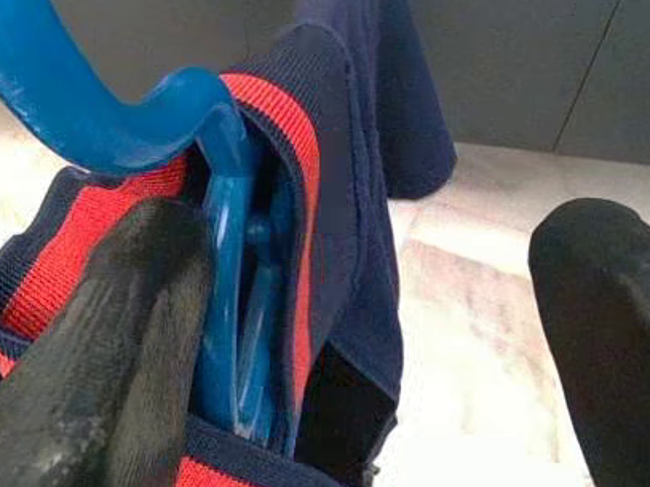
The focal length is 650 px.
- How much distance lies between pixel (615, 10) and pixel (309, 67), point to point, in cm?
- 58.6 centimetres.
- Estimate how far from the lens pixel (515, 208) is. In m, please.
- 1.008 metres.
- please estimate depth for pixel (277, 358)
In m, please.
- 0.124 metres.
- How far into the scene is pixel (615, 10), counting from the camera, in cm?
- 60.5 centimetres.
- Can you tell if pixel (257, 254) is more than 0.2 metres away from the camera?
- No.
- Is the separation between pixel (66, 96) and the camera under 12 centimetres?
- Yes.
